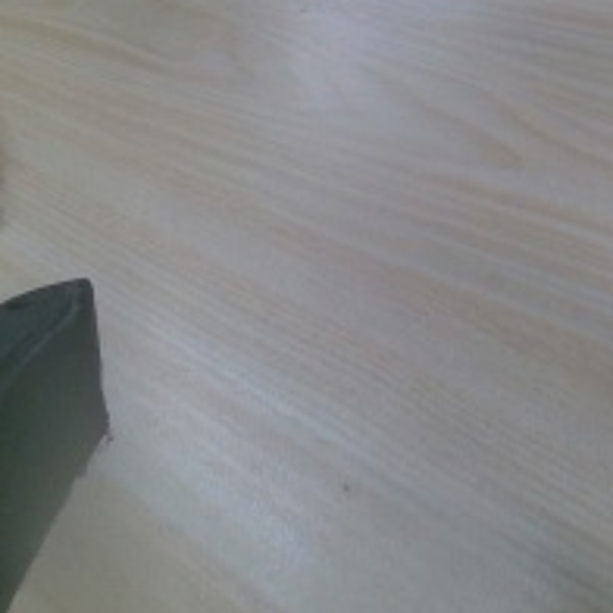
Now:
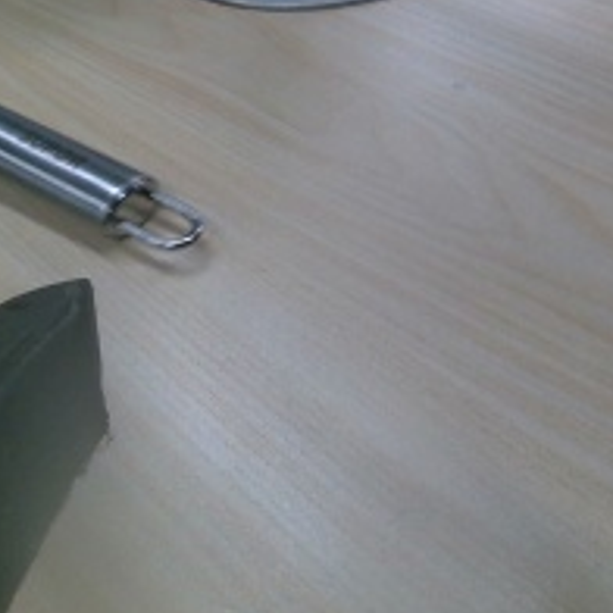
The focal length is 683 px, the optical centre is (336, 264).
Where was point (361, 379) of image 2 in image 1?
[222, 233]
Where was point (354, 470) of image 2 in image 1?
[217, 297]
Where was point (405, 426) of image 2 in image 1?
[258, 261]
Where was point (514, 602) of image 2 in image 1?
[346, 368]
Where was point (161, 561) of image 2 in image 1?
hidden
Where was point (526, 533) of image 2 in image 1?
[356, 321]
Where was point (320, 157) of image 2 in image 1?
[186, 76]
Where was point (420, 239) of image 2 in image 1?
[272, 127]
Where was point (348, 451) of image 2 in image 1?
[212, 284]
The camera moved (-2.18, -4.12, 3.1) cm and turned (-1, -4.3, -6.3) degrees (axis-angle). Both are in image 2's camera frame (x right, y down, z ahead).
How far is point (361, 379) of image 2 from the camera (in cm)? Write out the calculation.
Match in image 1: (222, 233)
Lens distortion: small
With the camera's turn undone = (222, 233) rotated by (1, 4.3, 6.3) degrees = (279, 212)
Shift in y = 212 − 379 = -167 px
Pixels from centre = 212 − 264 = -52 px
Depth = (focal length × move down − pixels from centre × move ahead) / shift = (683 × (-4.12) − (-52) × 3.1) / (-167) = (-2813.96 − (-161.2)) / (-167) = -2652.76 / (-167) = 15.9 cm
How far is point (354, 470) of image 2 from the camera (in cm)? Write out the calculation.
Match in image 1: (217, 297)
Lens distortion: small
With the camera's turn undone = (217, 297) rotated by (1, 4.3, 6.3) degrees = (267, 274)
Shift in y = 274 − 470 = -196 px
Pixels from centre = 274 − 264 = 10 px
Depth = (focal length × move down − pixels from centre × move ahead) / shift = (683 × (-4.12) − 10 × 3.1) / (-196) = (-2813.96 − 31) / (-196) = -2844.96 / (-196) = 14.5 cm
